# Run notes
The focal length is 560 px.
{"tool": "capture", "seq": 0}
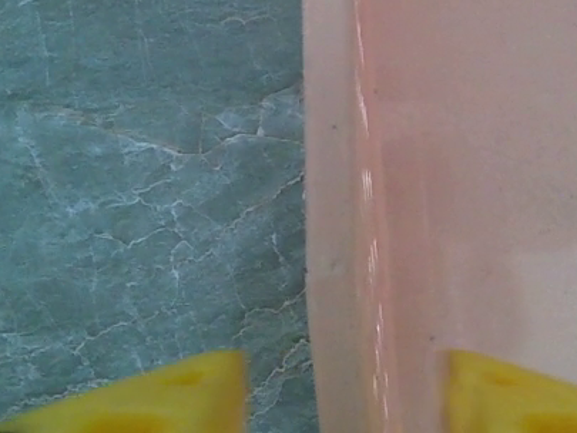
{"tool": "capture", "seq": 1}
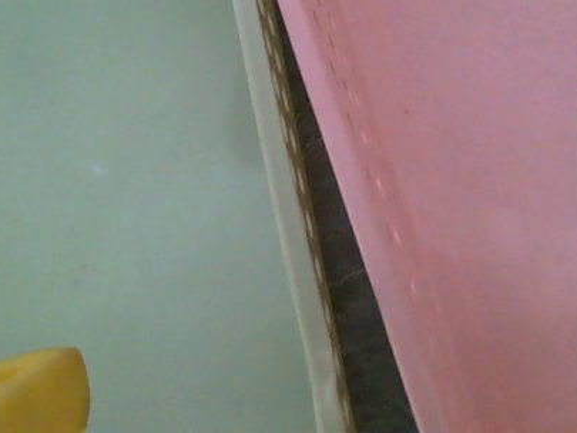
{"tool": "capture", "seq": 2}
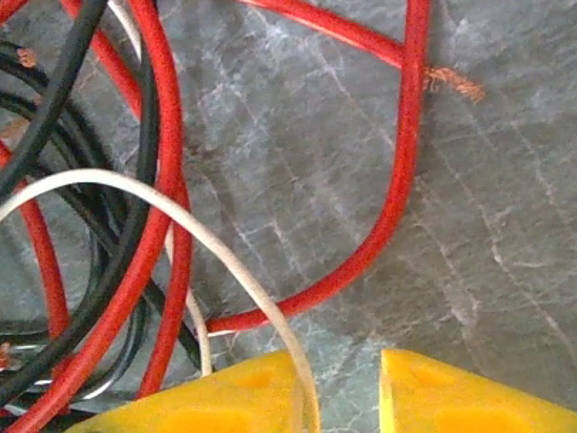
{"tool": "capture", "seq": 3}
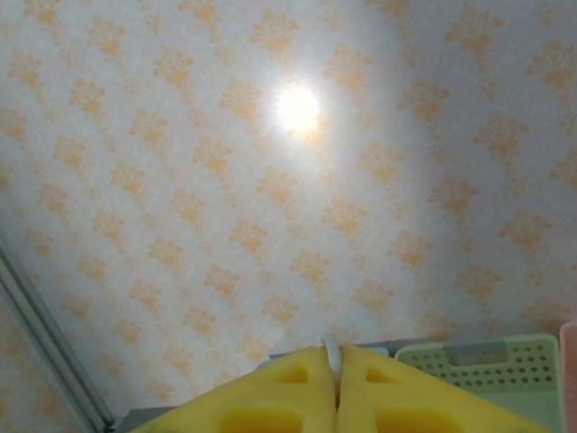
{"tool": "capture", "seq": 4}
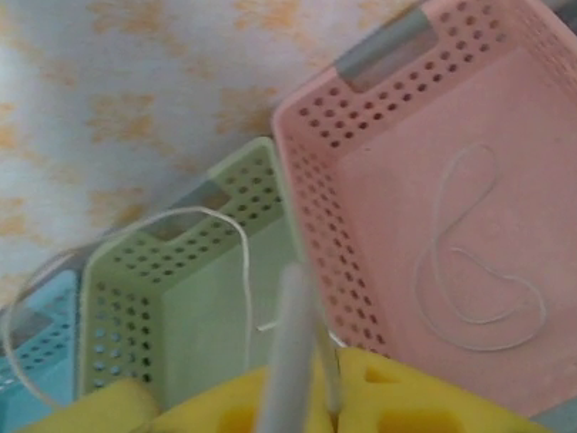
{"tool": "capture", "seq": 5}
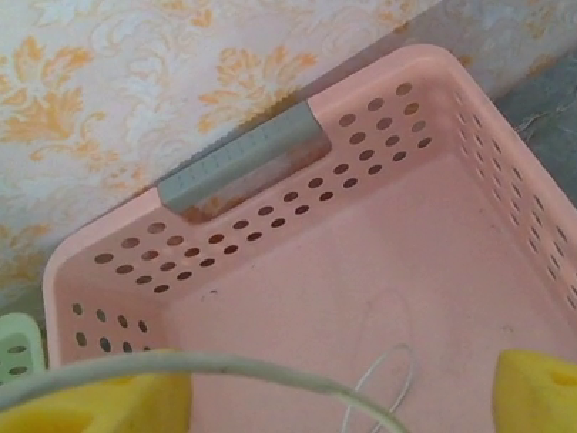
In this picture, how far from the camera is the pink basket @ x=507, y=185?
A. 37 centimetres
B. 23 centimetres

B

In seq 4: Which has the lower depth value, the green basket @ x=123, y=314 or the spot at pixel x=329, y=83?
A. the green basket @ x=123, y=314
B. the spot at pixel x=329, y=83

B

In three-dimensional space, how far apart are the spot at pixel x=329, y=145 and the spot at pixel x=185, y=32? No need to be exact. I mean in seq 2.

3 centimetres

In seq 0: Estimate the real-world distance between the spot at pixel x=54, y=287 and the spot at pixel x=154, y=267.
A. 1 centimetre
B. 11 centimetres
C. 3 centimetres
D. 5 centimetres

C

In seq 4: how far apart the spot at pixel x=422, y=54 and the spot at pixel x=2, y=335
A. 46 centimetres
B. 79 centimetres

A

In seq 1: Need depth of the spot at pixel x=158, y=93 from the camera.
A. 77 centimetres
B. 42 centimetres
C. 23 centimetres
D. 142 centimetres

C

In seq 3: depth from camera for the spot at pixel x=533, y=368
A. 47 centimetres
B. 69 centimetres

B

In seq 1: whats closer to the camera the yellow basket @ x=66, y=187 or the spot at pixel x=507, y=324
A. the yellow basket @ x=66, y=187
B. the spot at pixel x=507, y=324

B

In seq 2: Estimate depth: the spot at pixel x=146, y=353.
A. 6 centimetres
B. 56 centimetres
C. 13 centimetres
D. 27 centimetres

C

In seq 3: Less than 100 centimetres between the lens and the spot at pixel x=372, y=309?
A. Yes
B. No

A

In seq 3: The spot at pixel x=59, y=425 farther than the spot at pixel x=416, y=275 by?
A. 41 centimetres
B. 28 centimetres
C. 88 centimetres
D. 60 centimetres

B

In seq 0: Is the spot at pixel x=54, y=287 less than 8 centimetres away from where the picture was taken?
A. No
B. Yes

A

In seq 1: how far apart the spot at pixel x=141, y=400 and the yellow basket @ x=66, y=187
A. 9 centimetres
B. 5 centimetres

A

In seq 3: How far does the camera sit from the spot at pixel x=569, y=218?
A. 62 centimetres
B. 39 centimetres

A

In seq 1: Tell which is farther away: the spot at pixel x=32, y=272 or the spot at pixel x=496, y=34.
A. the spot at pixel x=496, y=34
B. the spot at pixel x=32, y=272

B

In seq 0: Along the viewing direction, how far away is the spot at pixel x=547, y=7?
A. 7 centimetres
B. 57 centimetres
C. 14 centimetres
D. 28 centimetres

C

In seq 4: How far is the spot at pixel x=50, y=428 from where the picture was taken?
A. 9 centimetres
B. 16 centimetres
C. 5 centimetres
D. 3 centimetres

B

